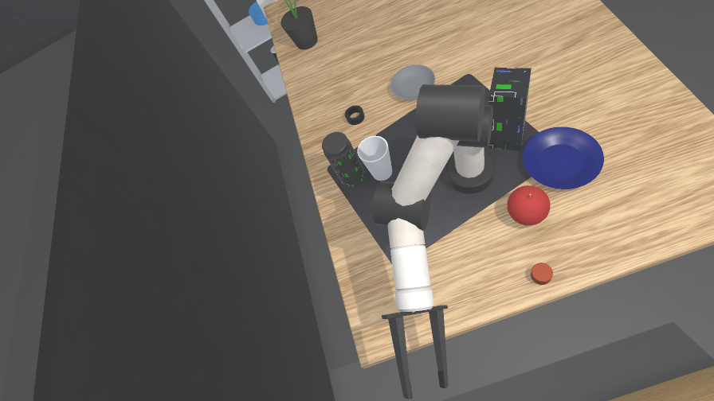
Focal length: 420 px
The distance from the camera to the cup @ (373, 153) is 962 millimeters.
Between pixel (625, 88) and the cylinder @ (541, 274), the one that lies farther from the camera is pixel (625, 88).
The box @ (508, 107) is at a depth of 806 millimeters.
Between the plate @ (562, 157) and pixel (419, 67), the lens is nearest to the plate @ (562, 157).
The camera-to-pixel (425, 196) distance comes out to 681 millimeters.
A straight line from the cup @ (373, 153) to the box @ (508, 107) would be 304 millimeters long.
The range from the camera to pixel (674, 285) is 1293 millimeters.
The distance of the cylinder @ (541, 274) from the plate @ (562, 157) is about 264 millimeters.
